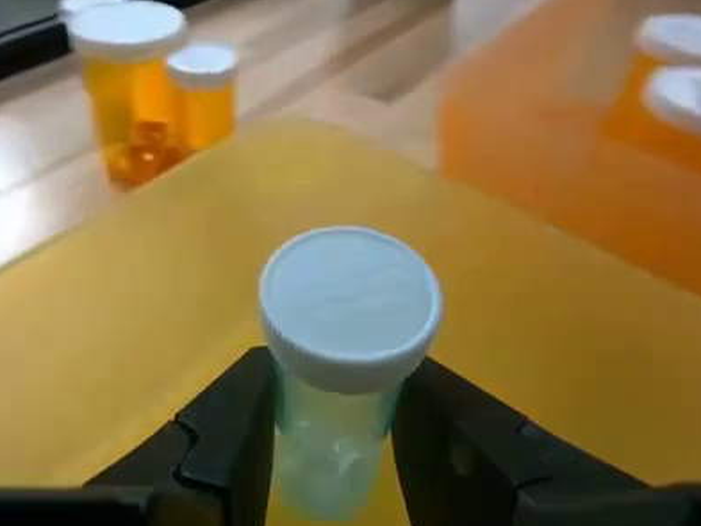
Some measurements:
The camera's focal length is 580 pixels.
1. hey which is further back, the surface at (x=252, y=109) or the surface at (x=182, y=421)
surface at (x=252, y=109)
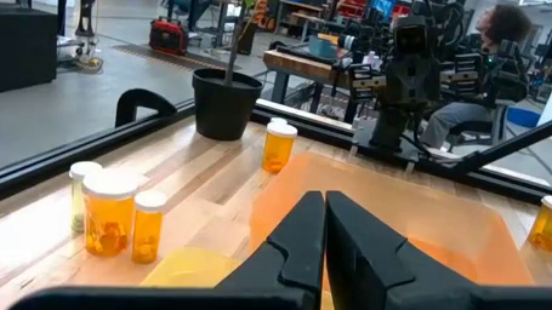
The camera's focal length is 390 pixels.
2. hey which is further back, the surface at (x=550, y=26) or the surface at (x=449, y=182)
surface at (x=550, y=26)
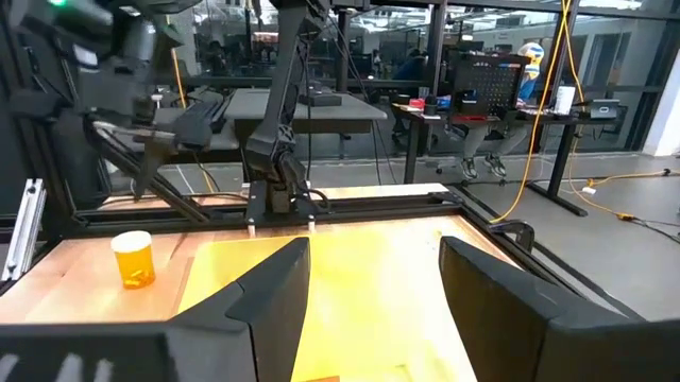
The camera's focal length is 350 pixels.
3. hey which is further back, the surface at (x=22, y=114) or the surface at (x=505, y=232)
surface at (x=505, y=232)
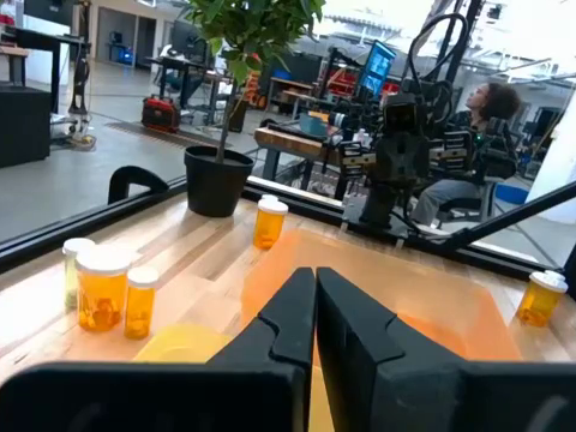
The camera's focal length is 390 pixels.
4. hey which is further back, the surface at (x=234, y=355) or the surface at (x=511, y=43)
surface at (x=511, y=43)
